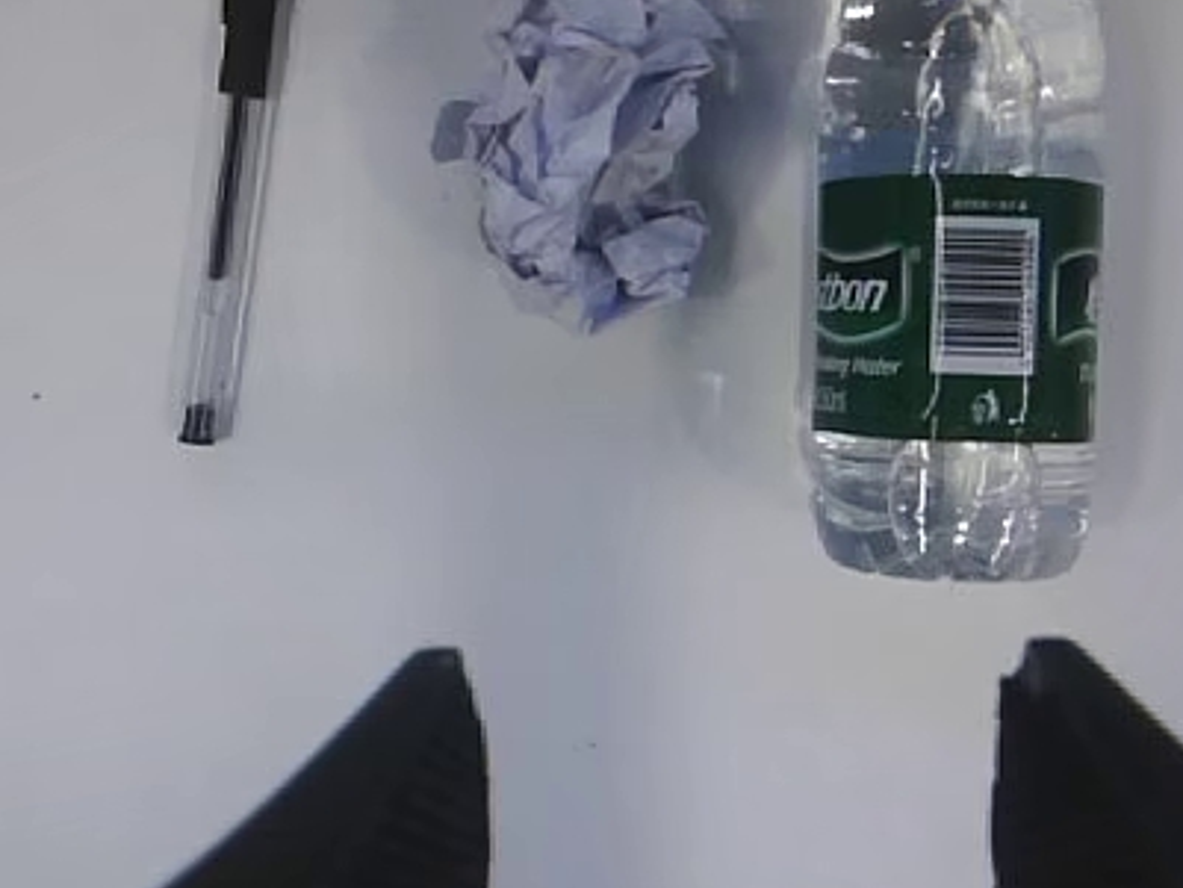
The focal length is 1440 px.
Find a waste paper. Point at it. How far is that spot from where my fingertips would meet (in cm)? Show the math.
Where the fingertips would meet: pixel (729, 684), depth ≈ 12.1 cm
Waste paper: pixel (585, 137), depth ≈ 28.8 cm
Forward = object depth - fingertip depth = 28.8 - 12.1 = 16.7 cm
Right of the fingertips ≈ -3.0 cm
Down from the fingertips ≈ -7.4 cm
Total distance = √(forward² + right² + down²) = √(16.7² + (-3.0)² + (-7.4)²) = 18.5 cm
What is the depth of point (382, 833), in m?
0.087
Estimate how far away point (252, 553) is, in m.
0.354
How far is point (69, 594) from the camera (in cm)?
35.6
